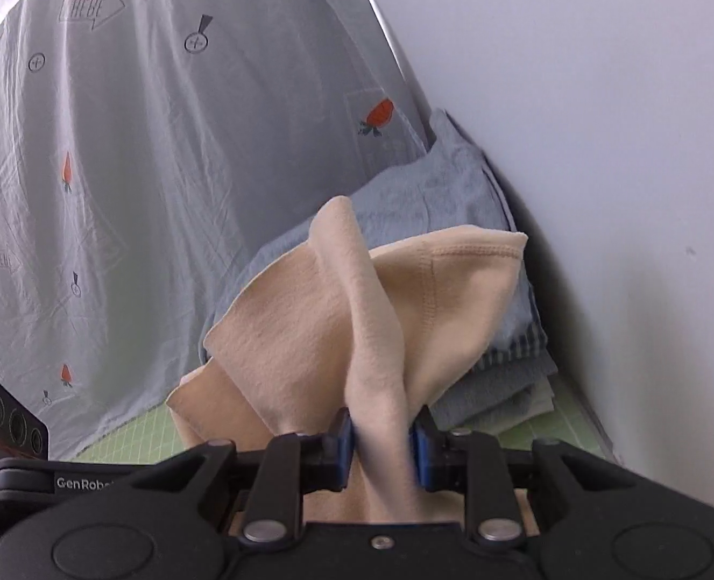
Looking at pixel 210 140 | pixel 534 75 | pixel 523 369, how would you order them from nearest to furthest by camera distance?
pixel 534 75 → pixel 523 369 → pixel 210 140

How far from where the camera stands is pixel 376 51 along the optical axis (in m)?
0.434

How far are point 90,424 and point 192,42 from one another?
34.75 inches

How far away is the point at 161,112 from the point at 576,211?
0.492 metres

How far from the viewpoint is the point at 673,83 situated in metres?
0.085

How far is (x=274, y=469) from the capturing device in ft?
0.246

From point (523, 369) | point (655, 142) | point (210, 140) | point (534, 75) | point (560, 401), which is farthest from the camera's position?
point (210, 140)

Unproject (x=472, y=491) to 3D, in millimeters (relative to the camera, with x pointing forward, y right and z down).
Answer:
(64, 21, 37)

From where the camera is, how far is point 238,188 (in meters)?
0.516

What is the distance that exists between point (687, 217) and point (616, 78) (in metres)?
0.059

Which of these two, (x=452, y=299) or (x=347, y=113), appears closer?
(x=452, y=299)

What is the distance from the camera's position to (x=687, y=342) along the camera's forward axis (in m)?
0.139

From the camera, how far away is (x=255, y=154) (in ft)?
1.637

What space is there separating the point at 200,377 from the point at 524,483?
134mm

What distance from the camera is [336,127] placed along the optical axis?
1.668ft

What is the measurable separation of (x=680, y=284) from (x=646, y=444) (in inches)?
6.57

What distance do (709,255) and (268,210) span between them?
517mm

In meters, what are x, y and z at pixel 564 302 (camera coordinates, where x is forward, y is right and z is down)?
(0.309, 0.175, 0.009)

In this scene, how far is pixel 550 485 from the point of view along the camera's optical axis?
65 millimetres

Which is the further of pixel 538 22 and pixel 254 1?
pixel 254 1

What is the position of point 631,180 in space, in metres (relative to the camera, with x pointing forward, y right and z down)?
(0.139, 0.117, -0.050)

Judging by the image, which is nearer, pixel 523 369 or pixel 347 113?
pixel 523 369

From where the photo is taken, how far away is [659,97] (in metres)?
0.095
